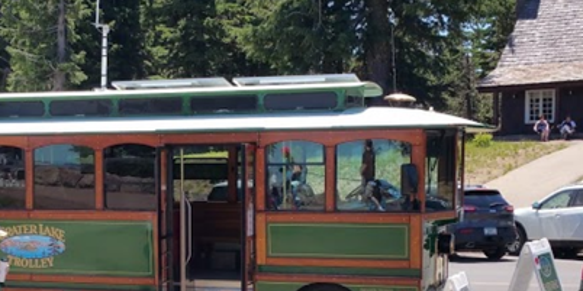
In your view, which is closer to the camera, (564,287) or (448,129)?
(448,129)

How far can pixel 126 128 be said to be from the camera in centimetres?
1108

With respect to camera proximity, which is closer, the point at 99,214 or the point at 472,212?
the point at 99,214

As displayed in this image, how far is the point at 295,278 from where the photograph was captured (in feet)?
34.7

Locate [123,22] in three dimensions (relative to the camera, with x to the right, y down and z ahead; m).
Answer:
(-9.00, -6.62, 50.64)

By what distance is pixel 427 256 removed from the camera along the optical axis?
10.5 m

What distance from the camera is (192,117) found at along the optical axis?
1127 centimetres

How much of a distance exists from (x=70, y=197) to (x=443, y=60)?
28459 millimetres

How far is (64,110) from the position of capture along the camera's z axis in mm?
11730

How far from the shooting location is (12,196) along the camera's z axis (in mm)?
11562

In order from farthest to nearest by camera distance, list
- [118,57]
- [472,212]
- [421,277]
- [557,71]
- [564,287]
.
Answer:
1. [118,57]
2. [557,71]
3. [472,212]
4. [564,287]
5. [421,277]

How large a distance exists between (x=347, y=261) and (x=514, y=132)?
34.2 metres

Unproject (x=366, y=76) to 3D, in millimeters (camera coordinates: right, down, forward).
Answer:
(3024, -2827, 38813)

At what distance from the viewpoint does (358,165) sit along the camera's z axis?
10.5 meters

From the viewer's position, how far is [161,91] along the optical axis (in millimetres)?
11515

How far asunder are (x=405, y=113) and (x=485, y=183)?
73.1 ft

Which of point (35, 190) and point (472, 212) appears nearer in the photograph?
point (35, 190)

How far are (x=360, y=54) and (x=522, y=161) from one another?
7.38 m

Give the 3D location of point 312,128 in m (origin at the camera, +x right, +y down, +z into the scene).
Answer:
(0.23, -0.19, 10.55)

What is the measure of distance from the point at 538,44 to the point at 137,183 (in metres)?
35.6

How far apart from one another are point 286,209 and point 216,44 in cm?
3494

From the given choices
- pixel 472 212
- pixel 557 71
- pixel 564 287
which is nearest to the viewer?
pixel 564 287

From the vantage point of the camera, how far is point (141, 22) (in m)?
51.9
